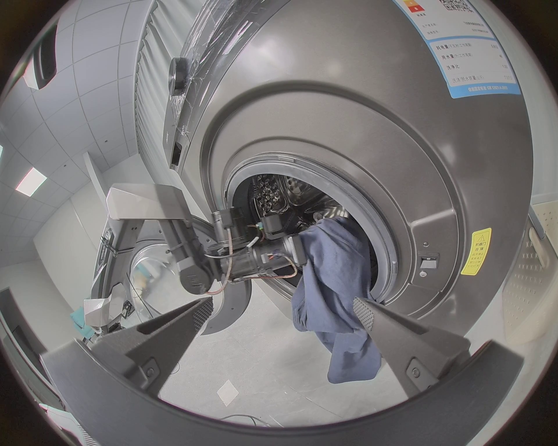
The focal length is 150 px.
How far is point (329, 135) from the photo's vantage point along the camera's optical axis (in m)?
0.11

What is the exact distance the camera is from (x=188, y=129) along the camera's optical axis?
0.20 meters

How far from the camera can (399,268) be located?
13.5cm

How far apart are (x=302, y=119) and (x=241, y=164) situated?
0.11 metres

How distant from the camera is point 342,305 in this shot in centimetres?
19.7

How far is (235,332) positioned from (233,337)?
0.03 m

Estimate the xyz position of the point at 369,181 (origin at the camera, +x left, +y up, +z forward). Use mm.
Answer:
(-76, 35, 114)

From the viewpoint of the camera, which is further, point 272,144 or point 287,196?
point 287,196

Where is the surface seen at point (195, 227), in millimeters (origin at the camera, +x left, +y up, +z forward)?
(204, -11, 336)

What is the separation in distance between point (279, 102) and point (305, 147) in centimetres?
4.8

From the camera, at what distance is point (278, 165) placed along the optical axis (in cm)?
15.5

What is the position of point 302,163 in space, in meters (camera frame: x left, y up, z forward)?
(-0.022, 0.057, 0.139)

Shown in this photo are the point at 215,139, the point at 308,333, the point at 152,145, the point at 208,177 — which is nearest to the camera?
the point at 215,139

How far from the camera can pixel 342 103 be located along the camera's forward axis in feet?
0.28

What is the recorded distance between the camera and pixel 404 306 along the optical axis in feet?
0.52

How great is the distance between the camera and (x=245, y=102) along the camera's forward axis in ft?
0.42

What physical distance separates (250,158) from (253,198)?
15.9cm

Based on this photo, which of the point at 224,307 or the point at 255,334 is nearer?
the point at 224,307

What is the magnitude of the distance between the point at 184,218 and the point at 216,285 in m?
0.24

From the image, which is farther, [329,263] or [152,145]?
[152,145]

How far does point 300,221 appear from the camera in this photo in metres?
0.61

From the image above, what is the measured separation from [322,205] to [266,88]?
1.466 ft

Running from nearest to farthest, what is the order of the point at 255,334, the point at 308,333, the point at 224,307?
1. the point at 224,307
2. the point at 308,333
3. the point at 255,334
